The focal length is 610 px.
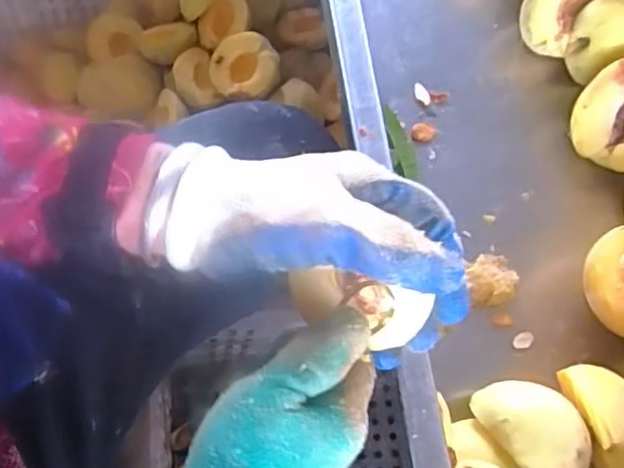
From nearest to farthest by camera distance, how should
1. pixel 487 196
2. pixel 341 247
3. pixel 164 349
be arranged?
pixel 341 247 < pixel 164 349 < pixel 487 196

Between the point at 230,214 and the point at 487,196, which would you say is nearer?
the point at 230,214

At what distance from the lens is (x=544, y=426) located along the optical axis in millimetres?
346

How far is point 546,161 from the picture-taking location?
0.475 metres

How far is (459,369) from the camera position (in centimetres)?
40.8

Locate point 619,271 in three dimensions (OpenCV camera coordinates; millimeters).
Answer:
(179, 25, 396)

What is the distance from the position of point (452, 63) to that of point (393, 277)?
0.911ft

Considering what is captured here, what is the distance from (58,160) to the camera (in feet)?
0.844

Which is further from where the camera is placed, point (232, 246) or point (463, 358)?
point (463, 358)

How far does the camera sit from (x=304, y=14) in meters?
0.741

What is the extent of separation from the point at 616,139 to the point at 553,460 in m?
0.230

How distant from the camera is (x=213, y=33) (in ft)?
2.220

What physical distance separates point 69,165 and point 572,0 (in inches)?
14.91

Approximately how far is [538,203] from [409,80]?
0.412 feet

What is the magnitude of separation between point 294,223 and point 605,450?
23.2 cm

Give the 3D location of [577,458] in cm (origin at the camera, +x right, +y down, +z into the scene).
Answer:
(13.8, 12.1, 34.1)

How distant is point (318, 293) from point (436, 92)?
9.24 inches

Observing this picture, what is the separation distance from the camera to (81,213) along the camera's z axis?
10.32 inches

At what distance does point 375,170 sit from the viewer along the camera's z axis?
0.924ft

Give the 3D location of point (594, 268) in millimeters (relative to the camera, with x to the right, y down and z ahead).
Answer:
(169, 23, 405)

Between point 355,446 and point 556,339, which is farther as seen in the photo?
point 556,339

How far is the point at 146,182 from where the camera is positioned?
0.849 feet

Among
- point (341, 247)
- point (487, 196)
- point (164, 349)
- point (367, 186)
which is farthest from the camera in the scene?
point (487, 196)
